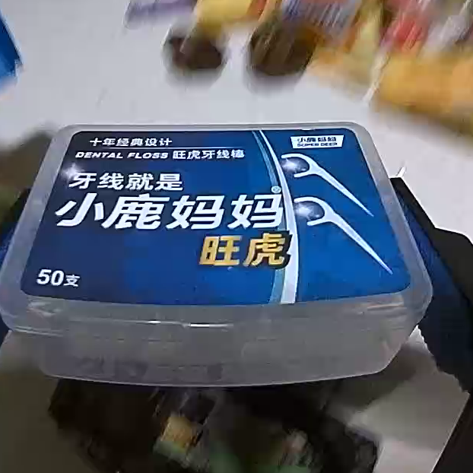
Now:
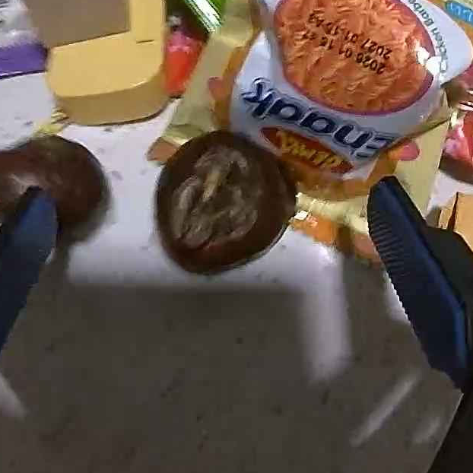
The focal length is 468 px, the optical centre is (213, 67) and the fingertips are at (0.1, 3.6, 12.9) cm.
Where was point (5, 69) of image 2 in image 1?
[172, 4]
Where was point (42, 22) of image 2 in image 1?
out of view
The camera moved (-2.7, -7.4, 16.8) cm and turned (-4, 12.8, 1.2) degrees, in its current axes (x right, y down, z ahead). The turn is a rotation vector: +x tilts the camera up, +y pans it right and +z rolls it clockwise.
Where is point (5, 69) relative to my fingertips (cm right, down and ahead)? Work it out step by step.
In image 1: (172, 4)
Lens distortion: large, but it mostly cancels out here
Corrected for the turn = (172, 4) rotated by (4, -12.8, -1.2) degrees = (60, -31)
Parallax in y = -31 − 69 = -100 px
Pixels from centre = -31 − 67 = -98 px
Depth = (focal length × move down − pixels from centre × move ahead) ÷ parallax = (468 × (-7.4) − (-98) × 16.8) ÷ (-100) = (-3463.2 − (-1646.4)) ÷ (-100) = -1816.8 ÷ (-100) = 18.2 cm
Right of the camera ≈ -8.6 cm
Down from the camera ≈ 0.1 cm
Offset = (right, down, depth) − fingertips = (-8.6, 0.1, 18.2) − (0.1, 3.6, 12.9) = (-8.7, -3.5, 5.3) cm
If I closed now, would that point be between the fingertips? no
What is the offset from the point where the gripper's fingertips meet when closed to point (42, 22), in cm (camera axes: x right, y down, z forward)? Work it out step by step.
In image 1: out of view, so can't triangulate
Estimated depth ≈ 16.3 cm
Right of the camera ≈ -6.3 cm
Down from the camera ≈ -1.7 cm
Offset = (right, down, depth) − fingertips = (-6.3, -1.7, 16.3) − (0.1, 3.6, 12.9) = (-6.4, -5.3, 3.4) cm
If I closed now, would that point be between the fingertips? no
